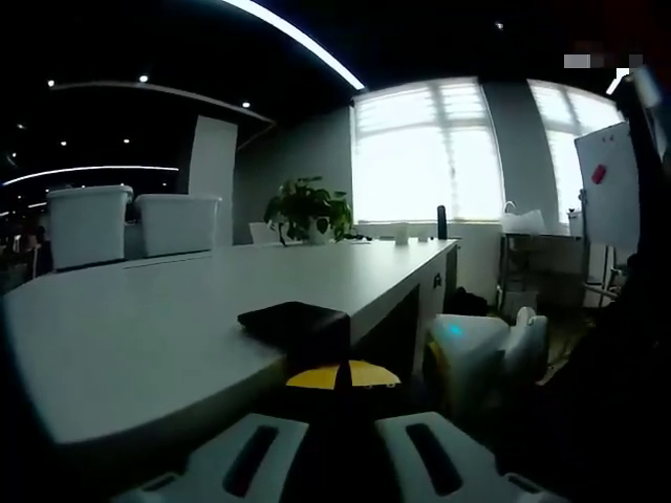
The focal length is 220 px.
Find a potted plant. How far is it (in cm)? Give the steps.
Position in the image: (304, 209)
Edges: (265, 210), (350, 210)
Size in the image = 350 − 265 = 85 px
Real size ≈ 39.6 cm
Distance from the camera = focal length × real size / size in the image = 220 × 39.6 / 85 = 102.5 cm
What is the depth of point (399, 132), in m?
2.261
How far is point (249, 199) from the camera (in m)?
3.679
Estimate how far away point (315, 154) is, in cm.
286.5
